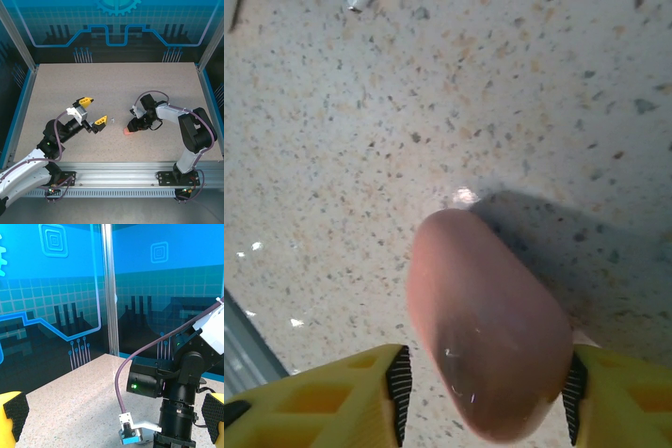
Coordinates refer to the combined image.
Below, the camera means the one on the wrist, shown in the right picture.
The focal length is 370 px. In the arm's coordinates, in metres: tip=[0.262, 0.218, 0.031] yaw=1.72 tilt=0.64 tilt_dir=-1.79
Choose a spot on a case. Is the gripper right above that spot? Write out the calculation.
Case: pixel (483, 316)
Spot straight below the gripper: (485, 362)
Gap right in the picture ≈ 0.007 m
Gap up in the picture ≈ 0.019 m
Picture right, in the arm's axes = (cos(yaw), sin(yaw)) = (cos(1.72), sin(1.72)) = (-0.149, 0.989)
Picture up, in the arm's axes = (-sin(yaw), cos(yaw)) = (-0.989, -0.149)
Move = gap right · picture right + gap up · picture up = 0.007 · (-0.149, 0.989) + 0.019 · (-0.989, -0.149) = (-0.020, 0.004) m
Target = tip + move = (0.262, 0.218) + (-0.020, 0.004) = (0.242, 0.222) m
Distance to move = √((-0.020)² + 0.004²) = 0.02040 m
Lined up (within 0.02 m)? 0.02040 ≥ 0.02, so no
